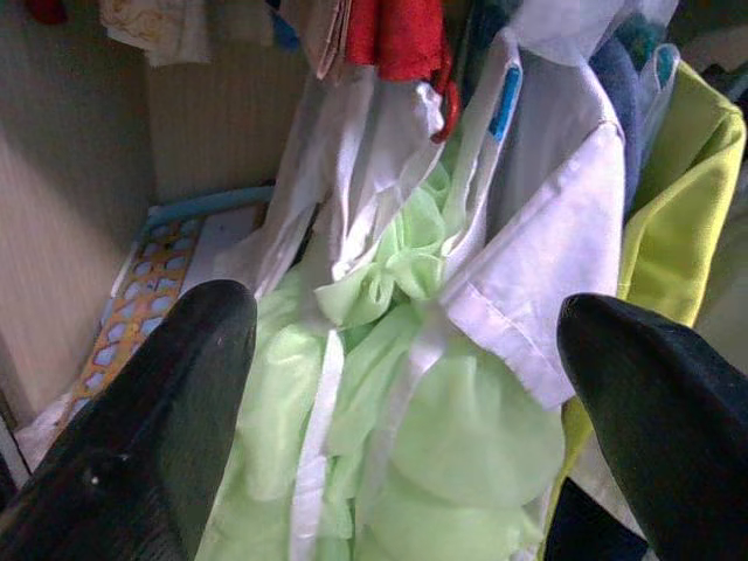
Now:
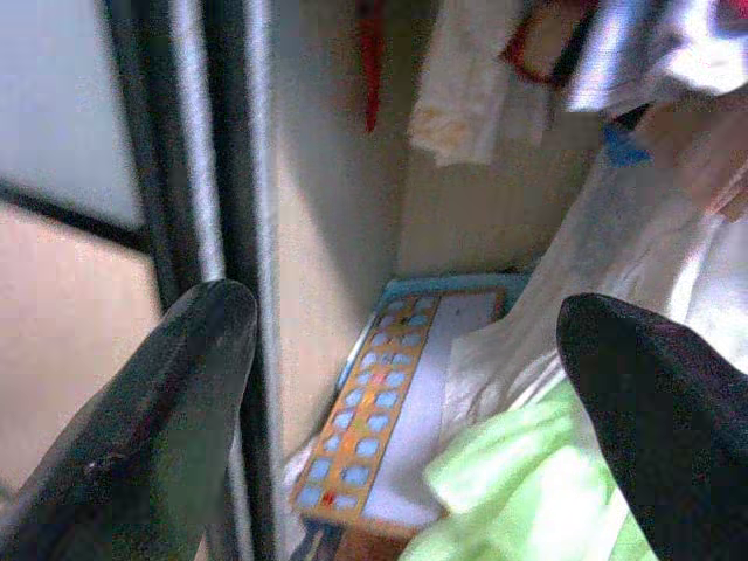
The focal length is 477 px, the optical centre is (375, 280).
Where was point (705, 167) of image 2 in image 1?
[315, 34]
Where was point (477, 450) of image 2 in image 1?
hidden
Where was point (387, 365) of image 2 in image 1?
[151, 292]
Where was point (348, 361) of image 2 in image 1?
[111, 296]
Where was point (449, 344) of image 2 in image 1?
[213, 260]
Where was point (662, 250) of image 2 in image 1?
[332, 129]
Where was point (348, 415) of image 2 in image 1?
[111, 349]
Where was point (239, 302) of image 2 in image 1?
on the gripper
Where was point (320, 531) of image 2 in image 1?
hidden
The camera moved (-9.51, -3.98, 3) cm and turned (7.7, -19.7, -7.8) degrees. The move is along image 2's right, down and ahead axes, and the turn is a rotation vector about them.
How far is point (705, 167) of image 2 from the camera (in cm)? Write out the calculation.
Match in image 1: (315, 34)
Lens distortion: small
Corrected for the turn = (315, 34) rotated by (-7.7, 19.7, 7.8) degrees = (509, 111)
Disparity in x = 509 - 705 = -196 px
Pixels from centre = 509 - 375 = 134 px
Depth = (focal length · move right - pixels from centre · move ahead) / disparity = (477 · (-9.51) - 134 · 3) / (-196) = (-4536.27 - 402) / (-196) = -4938.27 / (-196) = 25.2 cm
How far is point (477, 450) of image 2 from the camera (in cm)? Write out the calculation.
Match in image 1: hidden, so can't triangulate
Depth by eye ≈ 42.3 cm
